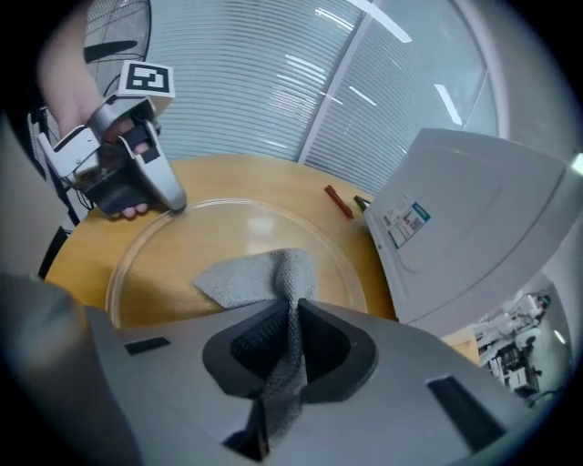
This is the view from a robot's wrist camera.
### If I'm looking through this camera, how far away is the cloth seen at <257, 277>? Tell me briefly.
Close to 0.122 meters.

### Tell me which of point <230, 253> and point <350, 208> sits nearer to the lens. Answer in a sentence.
Point <230, 253> is in front.

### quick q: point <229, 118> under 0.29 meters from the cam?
no

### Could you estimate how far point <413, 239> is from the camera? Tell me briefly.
Estimated at 0.152 meters.

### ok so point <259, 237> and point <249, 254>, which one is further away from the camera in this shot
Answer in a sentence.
The farther one is point <259, 237>.

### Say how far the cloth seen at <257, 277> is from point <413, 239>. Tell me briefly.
Somewhere around 0.202 meters.

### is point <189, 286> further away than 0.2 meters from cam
no

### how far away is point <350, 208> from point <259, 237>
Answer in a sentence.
It comes to 0.288 meters.

